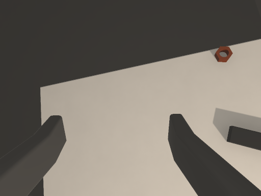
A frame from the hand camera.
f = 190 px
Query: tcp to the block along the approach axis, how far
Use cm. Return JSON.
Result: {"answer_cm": 15.5}
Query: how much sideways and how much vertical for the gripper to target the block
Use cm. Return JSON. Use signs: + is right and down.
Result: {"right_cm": 19.8, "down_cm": 12.4}
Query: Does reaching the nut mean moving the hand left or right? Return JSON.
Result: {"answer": "right"}
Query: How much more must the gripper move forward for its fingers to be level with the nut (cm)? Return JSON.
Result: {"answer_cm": 26.2}
